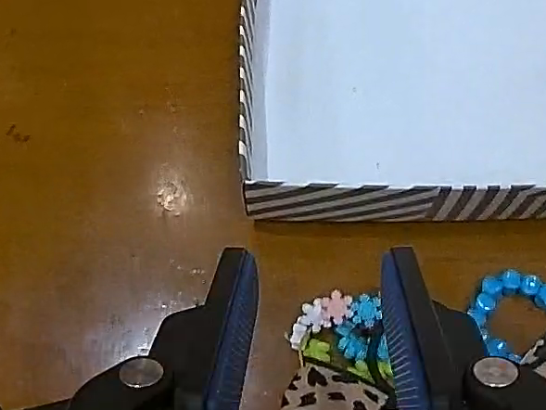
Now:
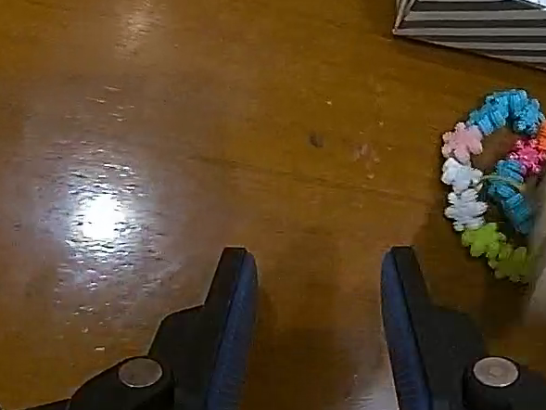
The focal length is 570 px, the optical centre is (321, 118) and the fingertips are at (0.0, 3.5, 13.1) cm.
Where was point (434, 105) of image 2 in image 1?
[292, 269]
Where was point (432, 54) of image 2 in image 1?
[285, 228]
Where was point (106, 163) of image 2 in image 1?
[73, 343]
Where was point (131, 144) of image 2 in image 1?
[87, 329]
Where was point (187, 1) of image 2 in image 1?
[111, 220]
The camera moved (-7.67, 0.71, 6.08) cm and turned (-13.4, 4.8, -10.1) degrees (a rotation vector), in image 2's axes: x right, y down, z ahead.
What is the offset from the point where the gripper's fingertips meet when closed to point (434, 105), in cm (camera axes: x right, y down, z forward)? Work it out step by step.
In image 1: (292, 269)
Lens distortion: small
With the camera's turn undone = (292, 269) rotated by (13.4, -4.8, 10.1) degrees = (232, 122)
Parallax in x = 232 − 434 = -202 px
Pixels from centre = 232 − 321 = -89 px
Depth = (focal length × move right − pixels from centre × move ahead) ÷ parallax = (570 × (-7.67) − (-89) × 6.08) ÷ (-202) = (-4371.9 − (-541.12)) ÷ (-202) = -3830.78 ÷ (-202) = 19.0 cm
Right of the camera = (x − centre x) × depth ÷ focal length = (434 − 321) × 19.0 ÷ 570 = 3.8 cm
Down from the camera = (y − centre y) × depth ÷ focal length = (105 − 118) × 19.0 ÷ 570 = -0.4 cm
From the fingertips = (right, down, depth) − fingertips = (3.8, -0.4, 19.0) − (0.0, 3.5, 13.1) = (3.8, -3.9, 5.9) cm
Between the fingers? no
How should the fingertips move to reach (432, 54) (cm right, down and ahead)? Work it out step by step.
In image 1: (285, 228)
Lens distortion: small
With the camera's turn undone = (285, 228) rotated by (13.4, -4.8, 10.1) degrees = (231, 82)
Parallax in x = 231 − 432 = -201 px
Pixels from centre = 231 − 321 = -90 px
Depth = (focal length × move right − pixels from centre × move ahead) ÷ parallax = (570 × (-7.67) − (-90) × 6.08) ÷ (-201) = (-4371.9 − (-547.2)) ÷ (-201) = -3824.7 ÷ (-201) = 19.0 cm
Right of the camera = (x − centre x) × depth ÷ focal length = (432 − 321) × 19.0 ÷ 570 = 3.7 cm
Down from the camera = (y − centre y) × depth ÷ focal length = (54 − 118) × 19.0 ÷ 570 = -2.1 cm
From the fingertips = (right, down, depth) − fingertips = (3.7, -2.1, 19.0) − (0.0, 3.5, 13.1) = (3.7, -5.6, 5.9) cm
Between the fingers? no
